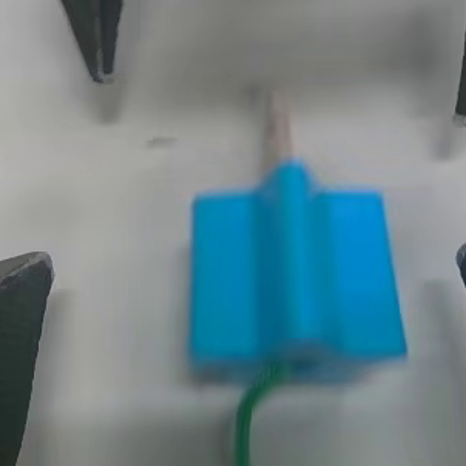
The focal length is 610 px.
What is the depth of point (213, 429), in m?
0.10
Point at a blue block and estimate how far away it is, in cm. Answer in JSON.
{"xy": [292, 269], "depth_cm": 8.7}
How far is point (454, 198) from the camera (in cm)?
12.2
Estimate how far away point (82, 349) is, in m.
0.11
